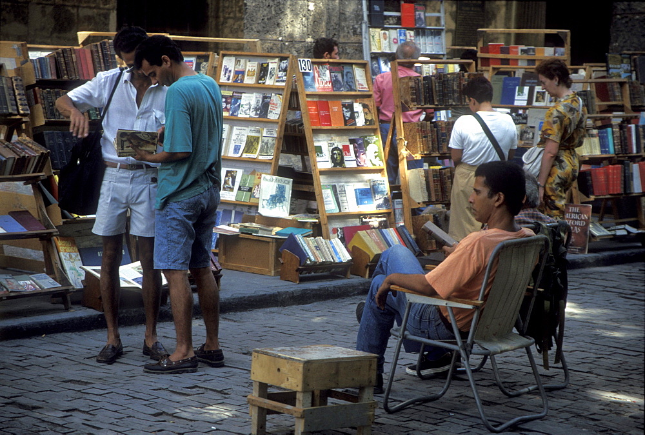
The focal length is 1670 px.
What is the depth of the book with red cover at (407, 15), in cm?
2464.1
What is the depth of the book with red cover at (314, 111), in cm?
1645.3
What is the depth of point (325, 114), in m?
16.578
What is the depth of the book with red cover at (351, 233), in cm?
1642.2
